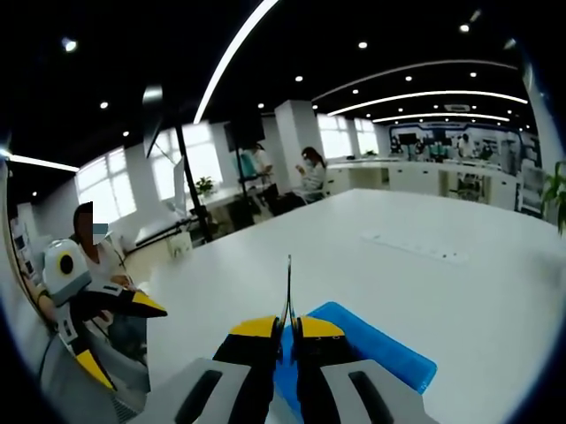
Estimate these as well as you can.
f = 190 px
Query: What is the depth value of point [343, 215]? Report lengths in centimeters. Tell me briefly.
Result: The distance between the lens and point [343, 215] is 68.3 centimeters.
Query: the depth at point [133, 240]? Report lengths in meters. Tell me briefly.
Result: Point [133, 240] has a depth from the camera of 3.202 meters.
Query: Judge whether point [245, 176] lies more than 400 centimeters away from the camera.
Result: no
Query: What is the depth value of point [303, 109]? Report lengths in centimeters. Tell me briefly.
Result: Looking through the camera, point [303, 109] is about 358.8 centimeters away.
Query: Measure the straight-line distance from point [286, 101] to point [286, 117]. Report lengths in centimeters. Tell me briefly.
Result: The estimated distance from point [286, 117] to point [286, 101] is 41.9 centimeters.
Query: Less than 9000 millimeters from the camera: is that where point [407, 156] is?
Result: yes
